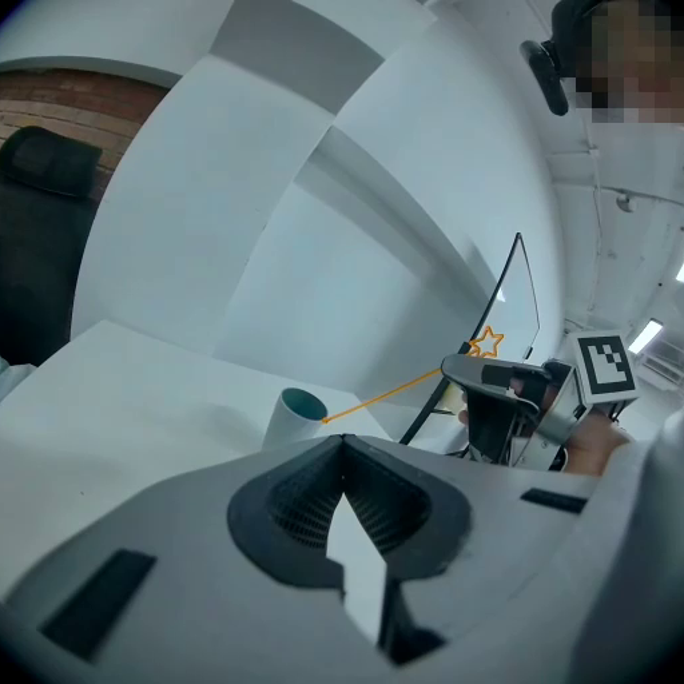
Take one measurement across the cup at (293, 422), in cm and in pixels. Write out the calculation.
Physical size ≈ 6.8 cm
Opposite edges: (271, 415), (317, 431)
Size in the image = √((317 − 271)² + (431 − 415)²) = 49 px
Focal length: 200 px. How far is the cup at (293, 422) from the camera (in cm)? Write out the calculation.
Depth = focal length × physical size ÷ size in the image = 200 × 6.8 ÷ 49 = 27.8 cm
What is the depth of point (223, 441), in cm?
27.5
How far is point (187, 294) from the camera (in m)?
0.41
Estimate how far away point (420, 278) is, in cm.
90.4
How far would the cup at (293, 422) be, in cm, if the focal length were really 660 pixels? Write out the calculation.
Depth = focal length × physical size ÷ size in the image = 660 × 6.8 ÷ 49 = 91.6 cm
